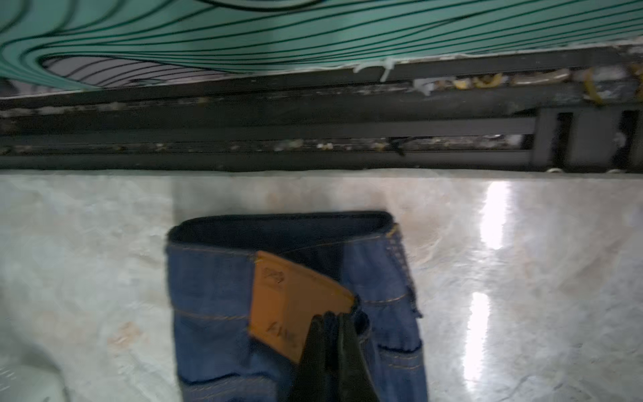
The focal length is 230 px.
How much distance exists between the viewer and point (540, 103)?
0.12 metres

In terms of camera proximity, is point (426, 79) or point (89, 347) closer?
point (426, 79)

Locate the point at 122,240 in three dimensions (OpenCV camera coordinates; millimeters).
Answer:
(-166, 31, 185)

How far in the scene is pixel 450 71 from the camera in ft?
0.43

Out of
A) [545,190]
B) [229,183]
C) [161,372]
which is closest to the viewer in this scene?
[545,190]

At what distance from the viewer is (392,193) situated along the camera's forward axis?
13.6cm

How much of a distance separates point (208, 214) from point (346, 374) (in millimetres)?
140

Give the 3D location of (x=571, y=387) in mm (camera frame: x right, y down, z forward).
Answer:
(151, 107, 137)

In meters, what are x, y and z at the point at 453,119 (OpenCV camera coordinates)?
(0.075, -0.044, 0.131)

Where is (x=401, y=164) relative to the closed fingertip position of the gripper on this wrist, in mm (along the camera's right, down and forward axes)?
(47, -71, 43)

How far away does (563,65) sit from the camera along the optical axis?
0.389 ft

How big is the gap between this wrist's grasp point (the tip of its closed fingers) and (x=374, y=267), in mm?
38

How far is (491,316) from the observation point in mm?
137

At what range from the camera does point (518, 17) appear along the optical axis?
10.4 centimetres

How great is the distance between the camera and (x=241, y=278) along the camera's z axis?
119 millimetres

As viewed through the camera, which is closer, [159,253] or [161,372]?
[159,253]

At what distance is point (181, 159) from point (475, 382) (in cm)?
25.1

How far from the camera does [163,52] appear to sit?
140 millimetres

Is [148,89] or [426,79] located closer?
[426,79]

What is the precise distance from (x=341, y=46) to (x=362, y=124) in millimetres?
43

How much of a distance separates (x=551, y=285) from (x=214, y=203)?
0.706 feet

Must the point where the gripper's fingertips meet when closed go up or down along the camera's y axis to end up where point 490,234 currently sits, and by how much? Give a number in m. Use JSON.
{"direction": "up", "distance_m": 0.032}

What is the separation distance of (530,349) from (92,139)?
35.3cm

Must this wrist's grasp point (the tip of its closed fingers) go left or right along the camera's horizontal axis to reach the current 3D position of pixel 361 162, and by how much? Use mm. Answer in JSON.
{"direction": "right", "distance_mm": 23}

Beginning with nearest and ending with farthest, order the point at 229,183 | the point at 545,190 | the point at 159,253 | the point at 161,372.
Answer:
the point at 545,190
the point at 229,183
the point at 159,253
the point at 161,372

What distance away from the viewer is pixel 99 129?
0.623ft

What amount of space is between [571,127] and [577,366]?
131 mm
